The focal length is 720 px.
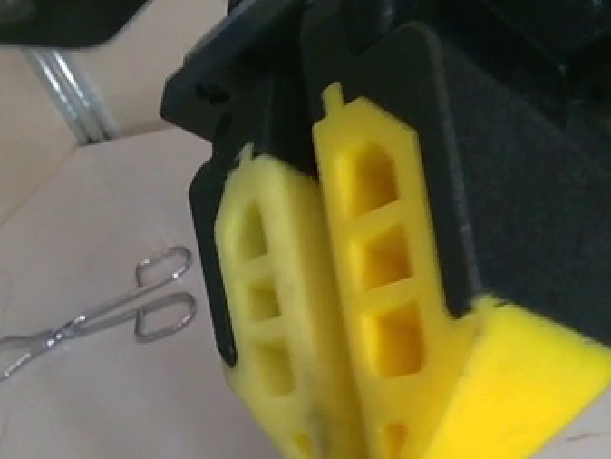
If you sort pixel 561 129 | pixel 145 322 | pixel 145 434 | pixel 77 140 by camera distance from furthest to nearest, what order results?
pixel 77 140
pixel 145 322
pixel 145 434
pixel 561 129

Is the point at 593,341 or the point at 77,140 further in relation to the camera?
the point at 77,140

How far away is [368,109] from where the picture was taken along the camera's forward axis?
0.101 metres

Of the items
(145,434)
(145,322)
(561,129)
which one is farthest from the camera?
(145,322)

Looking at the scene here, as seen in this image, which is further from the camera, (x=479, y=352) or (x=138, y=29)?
(x=138, y=29)

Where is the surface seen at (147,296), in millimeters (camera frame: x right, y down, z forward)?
(-116, 51, 538)

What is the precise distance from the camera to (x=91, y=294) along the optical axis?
0.572 metres

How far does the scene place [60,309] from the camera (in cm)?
57.1

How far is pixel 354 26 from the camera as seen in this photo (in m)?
0.105

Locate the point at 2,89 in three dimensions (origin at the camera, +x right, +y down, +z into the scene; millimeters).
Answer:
(-337, -154, 850)

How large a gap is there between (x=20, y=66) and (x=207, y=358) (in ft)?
1.883

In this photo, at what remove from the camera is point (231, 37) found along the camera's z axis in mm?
137

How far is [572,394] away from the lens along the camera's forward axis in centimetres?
9.7

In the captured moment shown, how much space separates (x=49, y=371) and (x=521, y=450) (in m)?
0.460

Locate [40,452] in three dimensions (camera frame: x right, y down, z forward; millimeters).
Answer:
(-160, 135, 433)

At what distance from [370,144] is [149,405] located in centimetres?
36.6

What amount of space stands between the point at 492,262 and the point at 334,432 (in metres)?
0.040

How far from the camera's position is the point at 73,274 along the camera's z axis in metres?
0.611

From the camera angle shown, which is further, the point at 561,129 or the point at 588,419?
the point at 588,419

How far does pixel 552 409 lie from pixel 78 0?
93mm

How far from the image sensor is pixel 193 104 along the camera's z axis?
14.4 cm

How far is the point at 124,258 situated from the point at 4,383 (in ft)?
0.455

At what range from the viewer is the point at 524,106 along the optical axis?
0.100 metres
